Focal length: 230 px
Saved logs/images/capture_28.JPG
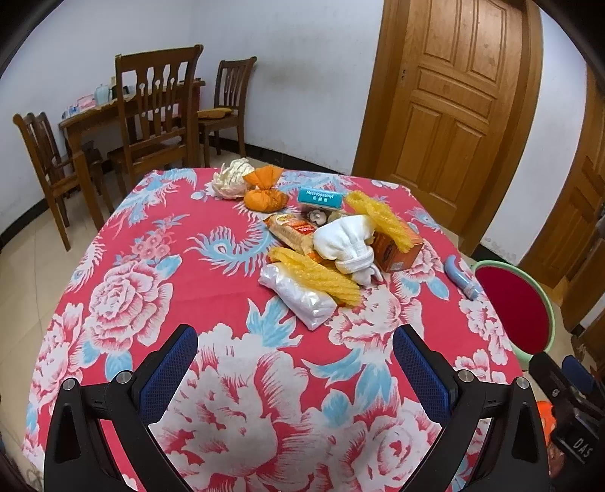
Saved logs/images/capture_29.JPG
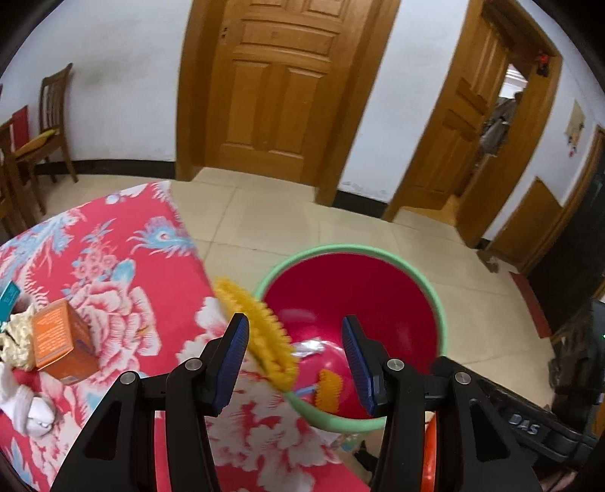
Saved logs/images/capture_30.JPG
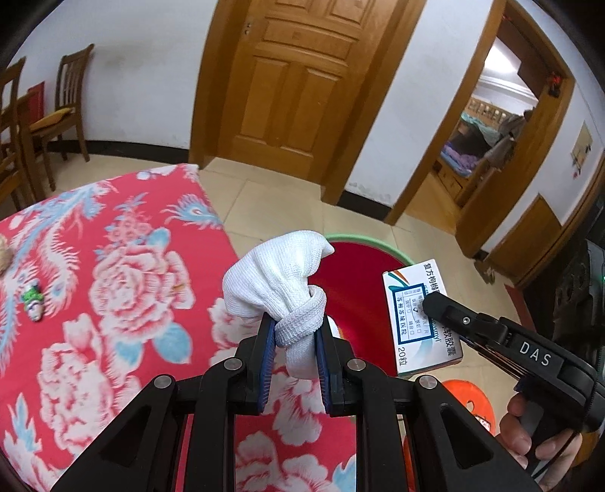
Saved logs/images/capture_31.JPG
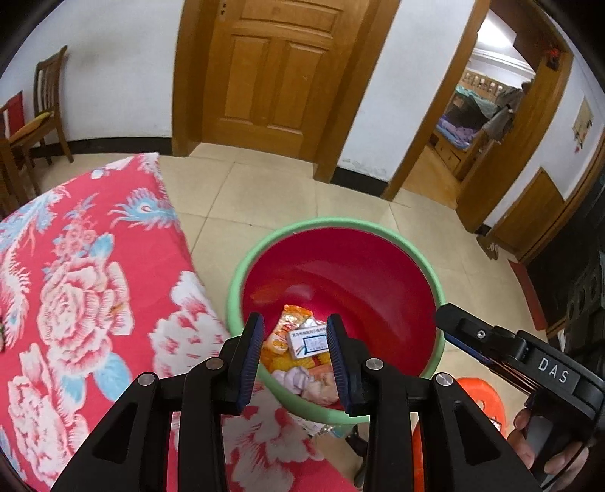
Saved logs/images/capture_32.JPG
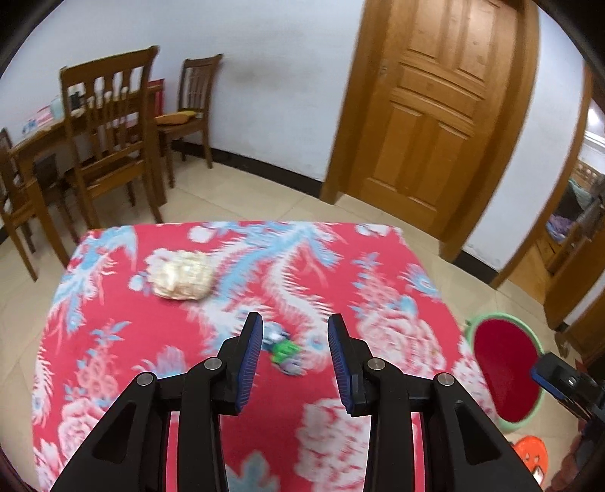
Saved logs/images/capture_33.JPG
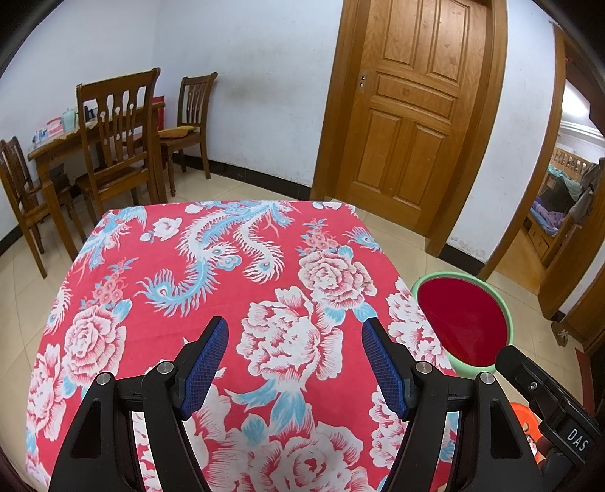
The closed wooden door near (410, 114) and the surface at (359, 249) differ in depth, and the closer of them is the surface at (359, 249).
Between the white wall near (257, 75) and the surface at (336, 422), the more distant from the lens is the white wall near (257, 75).
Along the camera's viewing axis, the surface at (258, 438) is 17cm out.
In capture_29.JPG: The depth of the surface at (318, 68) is 98cm.
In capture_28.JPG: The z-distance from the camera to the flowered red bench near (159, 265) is 23cm.
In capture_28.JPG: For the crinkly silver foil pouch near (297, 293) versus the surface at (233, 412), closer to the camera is the surface at (233, 412).
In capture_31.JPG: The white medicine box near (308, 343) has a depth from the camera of 38cm.
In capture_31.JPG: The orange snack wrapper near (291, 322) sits 41cm from the camera.
